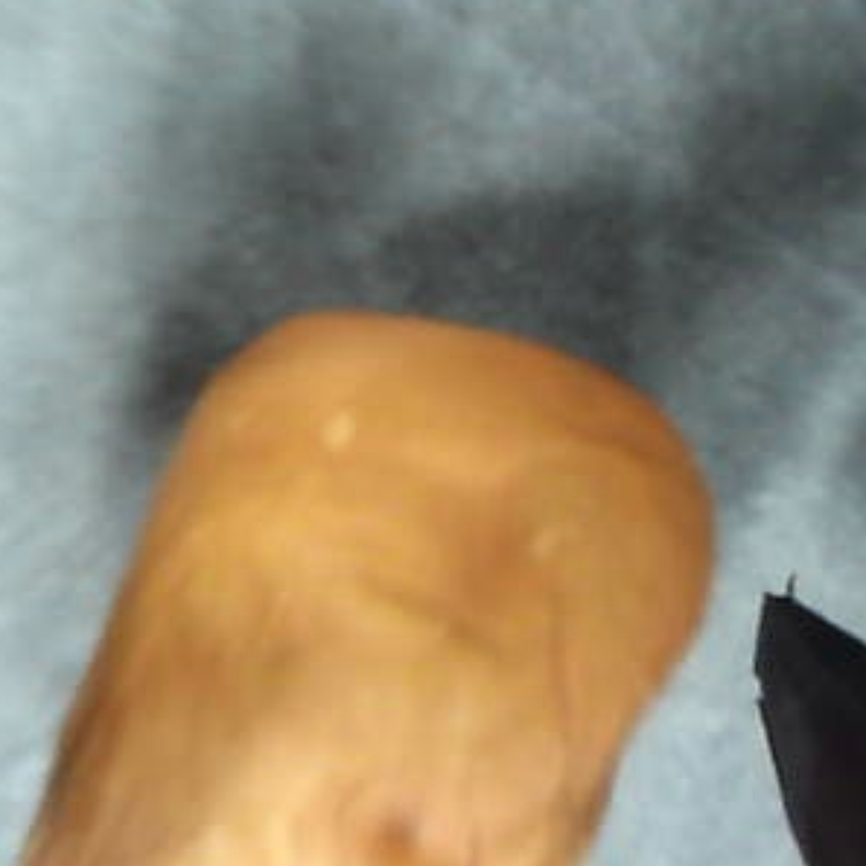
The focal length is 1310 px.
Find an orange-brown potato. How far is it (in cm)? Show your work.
Position in the image: (409, 599)
Endpoints: (112, 621), (600, 816)
Size in pixels = √((600 − 112)² + (816 − 621)²) = 526 px
True size ≈ 4.1 cm
Distance from the camera = focal length × true size ÷ size in pixels = 1310 × 4.1 ÷ 526 = 10.2 cm
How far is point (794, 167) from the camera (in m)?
0.127
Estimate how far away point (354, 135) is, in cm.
13.1
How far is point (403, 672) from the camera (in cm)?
9.5
